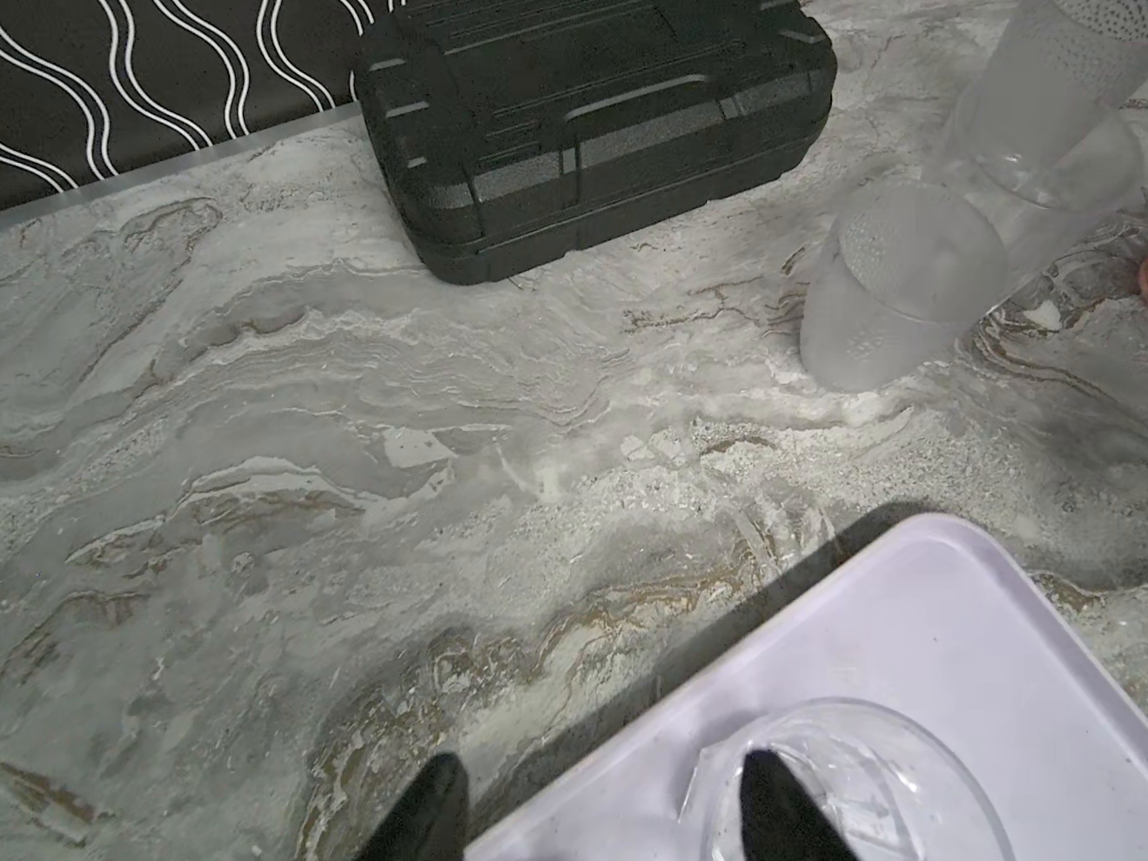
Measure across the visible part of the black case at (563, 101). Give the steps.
Physical span ≈ 23.8 cm
Edge pixels: (382, 168), (805, 14)
Span in pixels = √((805 - 382)² + (168 - 14)²) = 450 px
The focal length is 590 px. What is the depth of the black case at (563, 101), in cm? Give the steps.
Depth = focal length · physical span / span in pixels = 590 · 23.8 / 450 = 31.2 cm
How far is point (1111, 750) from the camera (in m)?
0.24
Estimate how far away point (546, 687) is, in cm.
24.8
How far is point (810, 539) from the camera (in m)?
0.28
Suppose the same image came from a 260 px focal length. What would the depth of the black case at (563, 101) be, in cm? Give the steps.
Depth = focal length · physical span / span in pixels = 260 · 23.8 / 450 = 13.8 cm
